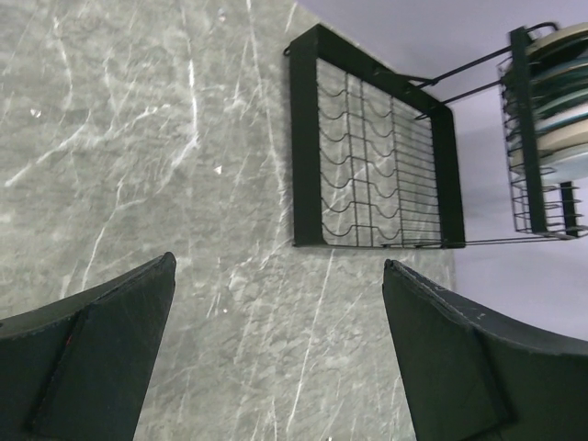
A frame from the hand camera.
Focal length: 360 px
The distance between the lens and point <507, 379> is 0.06 meters.
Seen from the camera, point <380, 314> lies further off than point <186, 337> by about 0.22 meters.
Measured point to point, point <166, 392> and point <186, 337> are 0.05 meters apart.
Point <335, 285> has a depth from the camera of 0.53 meters.
